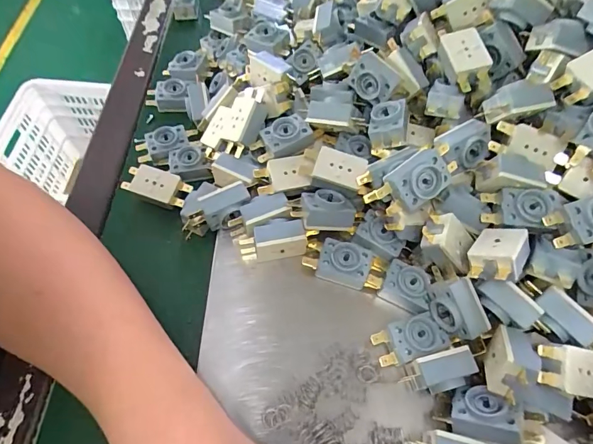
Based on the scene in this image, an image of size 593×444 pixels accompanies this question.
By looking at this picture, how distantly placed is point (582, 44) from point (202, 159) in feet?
0.987

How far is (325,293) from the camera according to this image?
0.963 ft

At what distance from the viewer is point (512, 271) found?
0.225 m

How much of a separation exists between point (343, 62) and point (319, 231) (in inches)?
5.74

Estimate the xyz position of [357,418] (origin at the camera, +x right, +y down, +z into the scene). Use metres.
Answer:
(0.038, 0.124, 0.249)

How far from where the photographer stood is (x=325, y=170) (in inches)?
11.29

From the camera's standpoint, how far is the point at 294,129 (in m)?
0.304

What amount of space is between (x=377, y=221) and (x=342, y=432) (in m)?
0.145

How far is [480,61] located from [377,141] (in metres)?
0.094

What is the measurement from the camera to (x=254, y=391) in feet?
0.817

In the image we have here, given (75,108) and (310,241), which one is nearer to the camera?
(310,241)

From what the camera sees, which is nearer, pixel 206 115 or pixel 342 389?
pixel 342 389

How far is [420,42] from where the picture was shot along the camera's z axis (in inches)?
12.23

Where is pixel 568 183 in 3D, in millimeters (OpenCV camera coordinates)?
(185, -26, 269)

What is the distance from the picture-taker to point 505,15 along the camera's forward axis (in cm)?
29.4

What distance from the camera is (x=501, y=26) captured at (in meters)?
0.298

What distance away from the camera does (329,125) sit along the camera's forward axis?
0.305 metres

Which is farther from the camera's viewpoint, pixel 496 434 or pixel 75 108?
pixel 75 108

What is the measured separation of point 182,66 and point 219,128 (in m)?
0.124

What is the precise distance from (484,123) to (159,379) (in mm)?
269

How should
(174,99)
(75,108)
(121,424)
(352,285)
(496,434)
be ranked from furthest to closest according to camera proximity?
(75,108), (174,99), (352,285), (496,434), (121,424)

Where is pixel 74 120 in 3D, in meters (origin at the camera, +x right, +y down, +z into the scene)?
(-0.696, -0.320, 1.237)

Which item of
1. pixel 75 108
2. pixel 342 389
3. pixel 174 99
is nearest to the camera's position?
pixel 342 389
